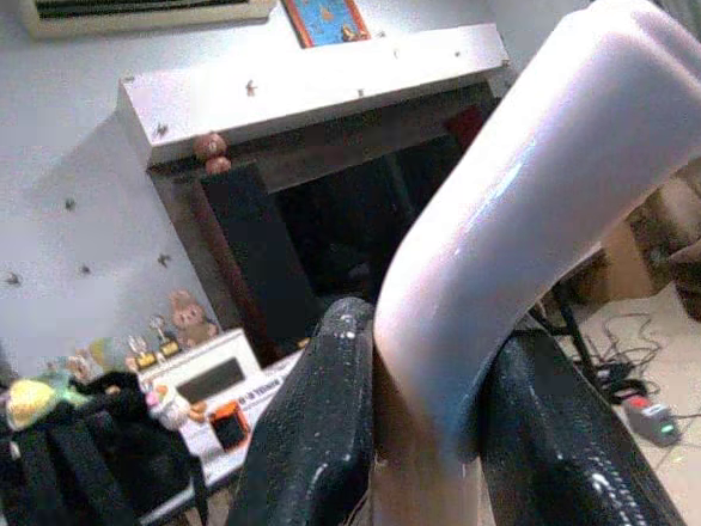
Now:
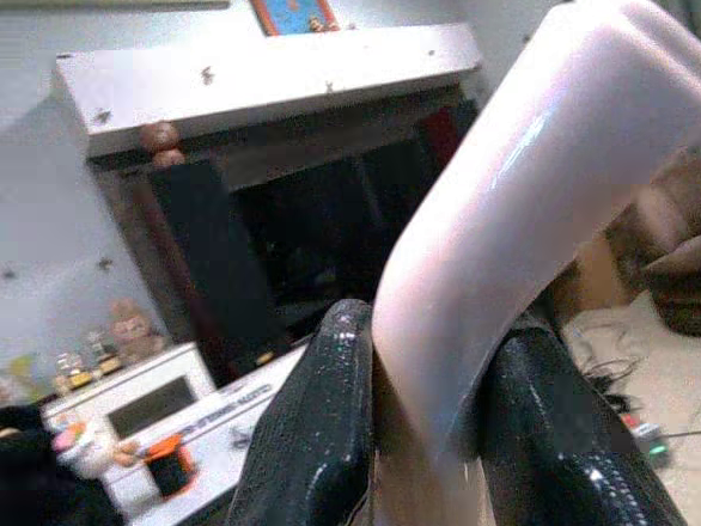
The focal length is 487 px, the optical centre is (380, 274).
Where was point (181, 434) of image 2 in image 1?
[236, 402]
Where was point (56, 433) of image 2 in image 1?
[146, 393]
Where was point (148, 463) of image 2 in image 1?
[212, 422]
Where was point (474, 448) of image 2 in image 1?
on the gripper
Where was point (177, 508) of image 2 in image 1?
[236, 458]
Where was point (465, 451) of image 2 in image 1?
on the gripper
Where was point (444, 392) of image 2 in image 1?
moved
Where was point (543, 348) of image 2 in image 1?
on the gripper
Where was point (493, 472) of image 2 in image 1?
on the gripper
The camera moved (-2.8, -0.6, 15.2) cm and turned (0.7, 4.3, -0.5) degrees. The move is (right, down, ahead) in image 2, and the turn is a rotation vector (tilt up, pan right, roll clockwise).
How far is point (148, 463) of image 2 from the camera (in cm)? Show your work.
Match in image 1: (212, 422)
Lens distortion: small
Corrected for the turn = (212, 422) rotated by (-0.7, -4.3, 0.5) degrees = (168, 431)
Parallax in y = 431 − 463 = -32 px
Pixels from centre = 431 − 274 = 157 px
Depth = (focal length × move down − pixels from centre × move ahead) ÷ parallax = (487 × (-0.6) − 157 × 15.2) ÷ (-32) = (-292.2 − 2386.4) ÷ (-32) = -2678.6 ÷ (-32) = 83.7 cm
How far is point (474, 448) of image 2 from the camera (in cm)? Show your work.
Match in image 1: it moves with the camera, so can't triangulate
Depth ≈ 7.8 cm
